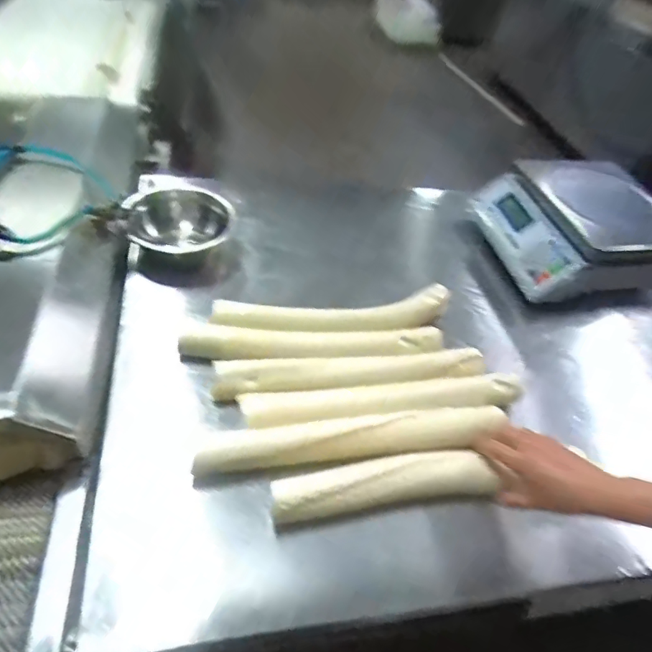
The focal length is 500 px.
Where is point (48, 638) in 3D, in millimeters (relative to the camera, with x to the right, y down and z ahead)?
(-248, 280, 446)

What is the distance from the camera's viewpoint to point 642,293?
861mm

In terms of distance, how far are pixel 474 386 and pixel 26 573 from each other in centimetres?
54.1

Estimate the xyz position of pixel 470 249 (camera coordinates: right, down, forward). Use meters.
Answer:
(0.286, -0.152, 0.992)

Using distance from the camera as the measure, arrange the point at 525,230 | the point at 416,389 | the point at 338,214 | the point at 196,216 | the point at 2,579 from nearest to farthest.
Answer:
1. the point at 2,579
2. the point at 416,389
3. the point at 196,216
4. the point at 525,230
5. the point at 338,214

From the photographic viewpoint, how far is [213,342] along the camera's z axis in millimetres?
666

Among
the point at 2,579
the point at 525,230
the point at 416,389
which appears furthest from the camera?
the point at 525,230

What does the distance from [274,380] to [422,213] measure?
56.5 cm

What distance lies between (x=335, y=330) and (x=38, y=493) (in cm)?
41.0

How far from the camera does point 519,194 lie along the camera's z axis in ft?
3.132

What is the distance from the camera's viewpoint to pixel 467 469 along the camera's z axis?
564 millimetres

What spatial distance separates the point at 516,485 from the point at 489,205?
0.661 m

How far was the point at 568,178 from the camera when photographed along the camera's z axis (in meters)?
0.915

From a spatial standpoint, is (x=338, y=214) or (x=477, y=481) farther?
(x=338, y=214)

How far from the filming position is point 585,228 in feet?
3.269

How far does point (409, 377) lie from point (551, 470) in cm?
22.8

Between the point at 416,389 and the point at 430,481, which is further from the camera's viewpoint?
the point at 416,389

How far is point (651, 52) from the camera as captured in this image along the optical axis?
1.810 metres

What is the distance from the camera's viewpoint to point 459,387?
653 mm

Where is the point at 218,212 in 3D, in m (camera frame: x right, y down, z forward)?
(-0.177, -0.186, 0.818)

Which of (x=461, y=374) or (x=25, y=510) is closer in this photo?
(x=25, y=510)

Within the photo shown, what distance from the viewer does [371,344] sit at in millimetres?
695

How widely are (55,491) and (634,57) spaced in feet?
6.958
